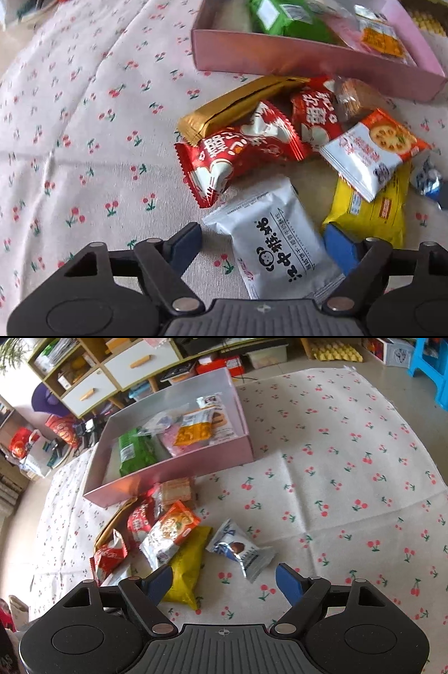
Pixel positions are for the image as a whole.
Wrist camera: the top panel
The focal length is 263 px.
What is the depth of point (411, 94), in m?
0.235
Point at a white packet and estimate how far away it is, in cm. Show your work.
Location: (282, 244)
Edge pixels: (239, 271), (312, 224)
Apparent size = sqrt((312 - 239)^2 + (271 - 224)^2) = 87 px
True size ≈ 5.1 cm
Distance = focal length * true size / apparent size = 263 * 5.1 / 87 = 15.4 cm
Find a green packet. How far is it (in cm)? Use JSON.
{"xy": [282, 16], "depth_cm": 20.5}
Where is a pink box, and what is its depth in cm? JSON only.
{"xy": [300, 58], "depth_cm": 20.6}
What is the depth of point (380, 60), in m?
0.200
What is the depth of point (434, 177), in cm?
18.2
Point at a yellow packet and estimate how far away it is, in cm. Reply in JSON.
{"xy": [374, 209], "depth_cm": 15.9}
